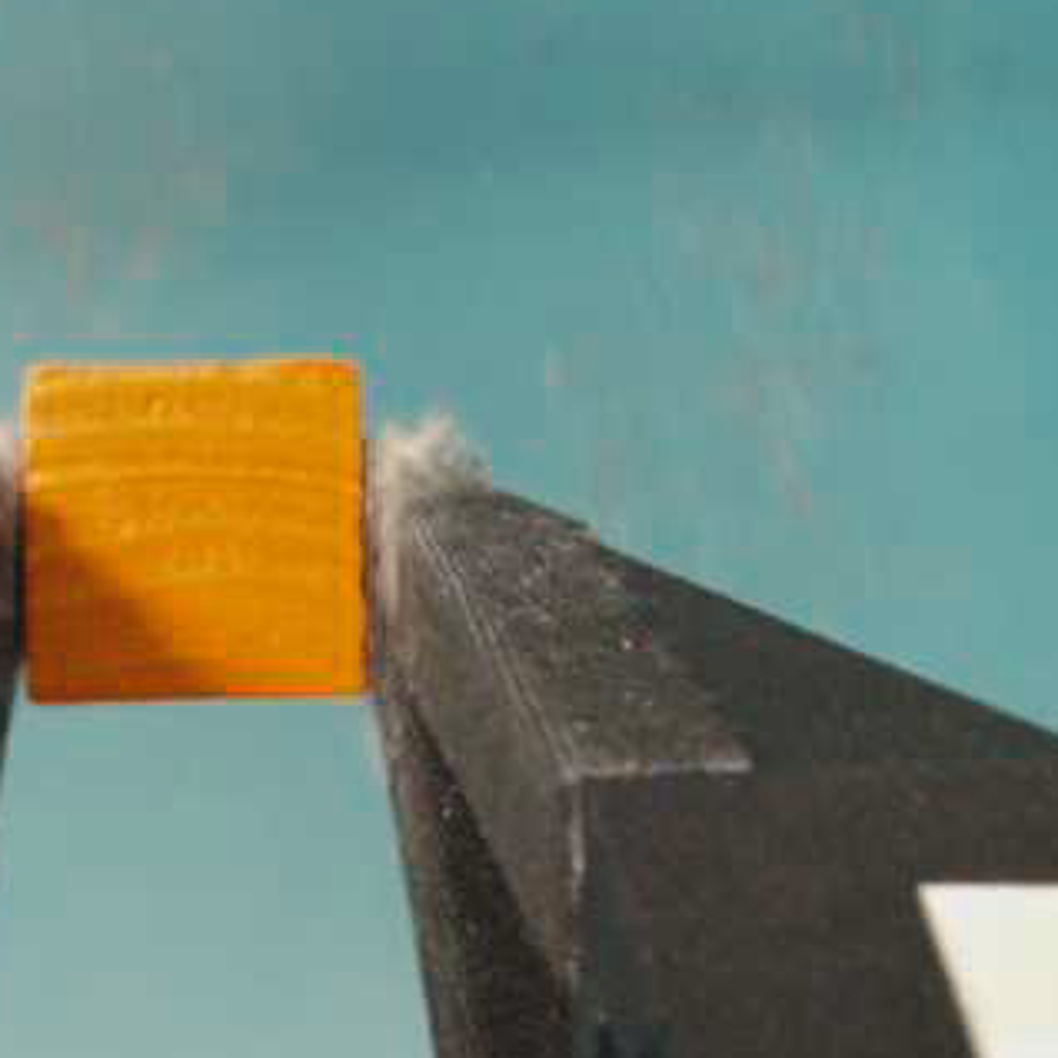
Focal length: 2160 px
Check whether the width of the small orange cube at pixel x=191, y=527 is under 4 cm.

yep

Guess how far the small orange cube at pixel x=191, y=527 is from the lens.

0.139 m from the camera.

